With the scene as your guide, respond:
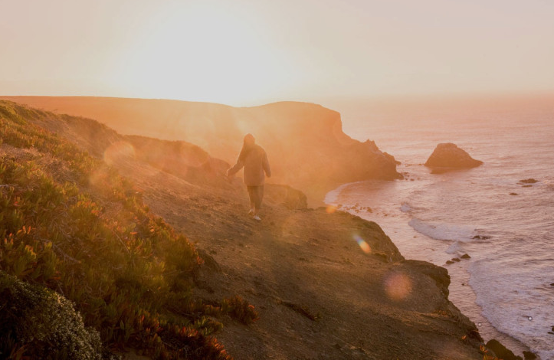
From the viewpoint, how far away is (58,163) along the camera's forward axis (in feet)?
26.5

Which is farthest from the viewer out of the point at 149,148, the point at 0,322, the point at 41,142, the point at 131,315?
the point at 149,148

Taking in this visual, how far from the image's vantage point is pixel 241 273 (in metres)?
8.16

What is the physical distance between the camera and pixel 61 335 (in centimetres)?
331

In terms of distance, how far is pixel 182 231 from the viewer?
10.3 metres

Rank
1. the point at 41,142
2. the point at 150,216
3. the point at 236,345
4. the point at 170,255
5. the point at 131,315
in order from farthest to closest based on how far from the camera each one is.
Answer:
1. the point at 41,142
2. the point at 150,216
3. the point at 170,255
4. the point at 236,345
5. the point at 131,315

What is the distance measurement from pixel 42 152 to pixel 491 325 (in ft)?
63.9

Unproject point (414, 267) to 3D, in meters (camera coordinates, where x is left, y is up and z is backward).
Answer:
(-5.29, -3.37, -13.44)

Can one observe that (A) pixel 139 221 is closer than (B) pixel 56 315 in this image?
No

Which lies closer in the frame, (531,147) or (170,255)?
(170,255)

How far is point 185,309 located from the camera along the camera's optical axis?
5.35 meters

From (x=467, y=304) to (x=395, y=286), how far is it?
1012 cm

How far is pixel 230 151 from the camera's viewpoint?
180ft

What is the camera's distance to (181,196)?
1538cm

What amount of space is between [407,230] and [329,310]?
1050 inches

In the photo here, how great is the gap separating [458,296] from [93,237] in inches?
795

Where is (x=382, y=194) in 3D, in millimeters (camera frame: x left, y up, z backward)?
(-14578, -2068, -48428)

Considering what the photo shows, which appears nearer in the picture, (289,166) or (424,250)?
(424,250)

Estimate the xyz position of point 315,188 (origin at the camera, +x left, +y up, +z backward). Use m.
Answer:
(-6.01, -1.27, -55.20)

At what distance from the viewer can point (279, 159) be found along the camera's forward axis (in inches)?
2376

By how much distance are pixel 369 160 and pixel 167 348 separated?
5883 cm

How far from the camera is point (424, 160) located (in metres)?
76.0

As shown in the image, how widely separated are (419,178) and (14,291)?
2419 inches
